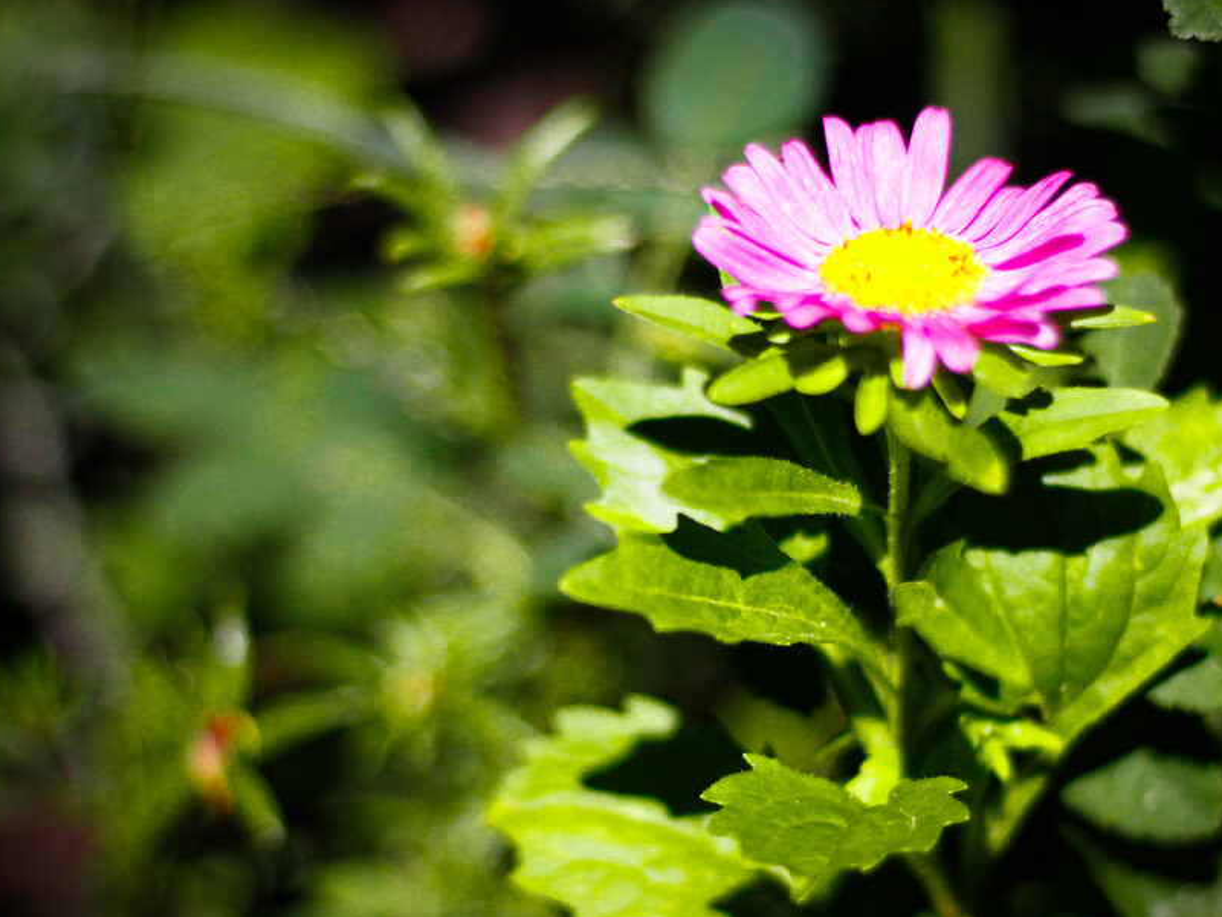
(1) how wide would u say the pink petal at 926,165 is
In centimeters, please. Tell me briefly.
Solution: The pink petal at 926,165 has a width of 0.6cm.
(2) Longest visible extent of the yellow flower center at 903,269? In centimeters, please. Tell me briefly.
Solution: The longest measurement of the yellow flower center at 903,269 is around 2.5cm.
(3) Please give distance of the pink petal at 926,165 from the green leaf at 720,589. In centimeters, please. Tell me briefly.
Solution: Going straight from the pink petal at 926,165 to the green leaf at 720,589 covers 7.8cm.
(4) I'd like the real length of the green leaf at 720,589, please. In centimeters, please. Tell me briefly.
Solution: The length of the green leaf at 720,589 is about 4.1cm.
